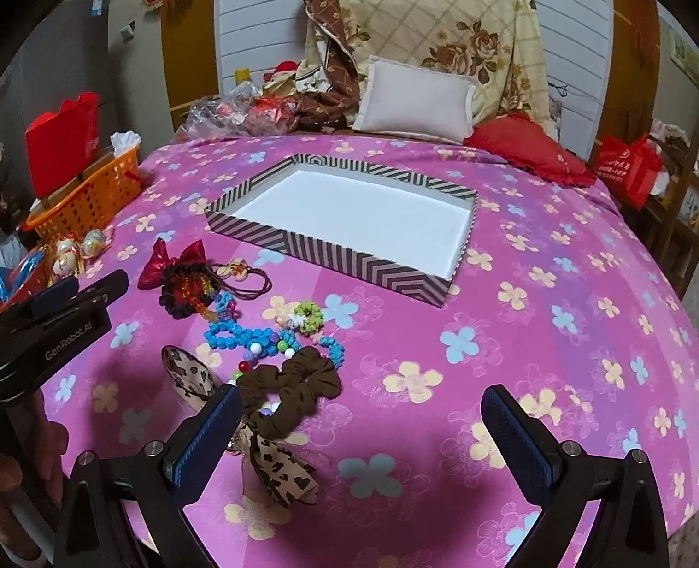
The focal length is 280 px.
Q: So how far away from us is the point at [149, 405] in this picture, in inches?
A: Roughly 7 inches
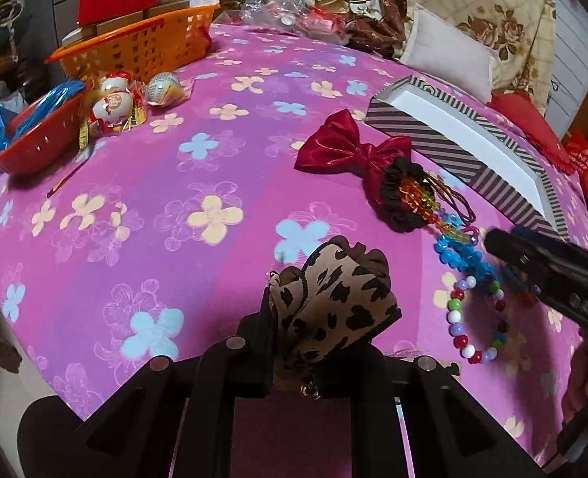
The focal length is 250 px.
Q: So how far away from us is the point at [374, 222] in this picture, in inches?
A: Roughly 7 inches
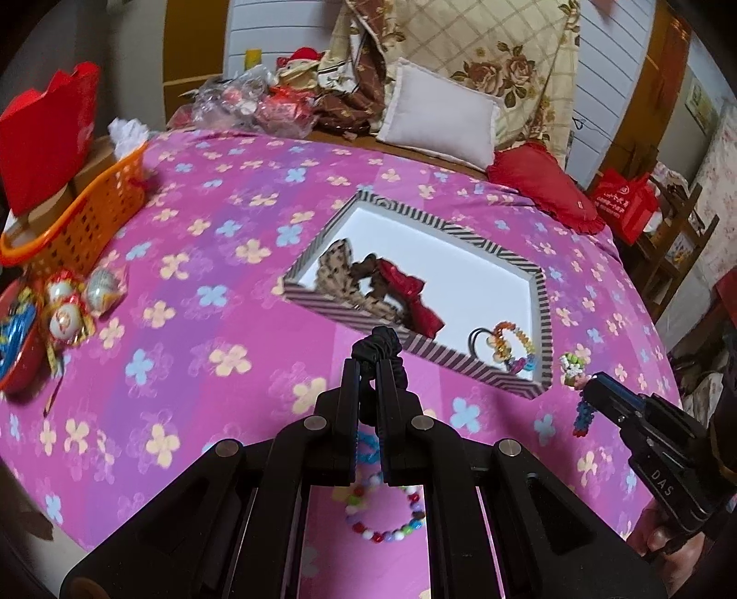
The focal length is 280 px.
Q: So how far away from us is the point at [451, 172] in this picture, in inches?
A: Roughly 26 inches
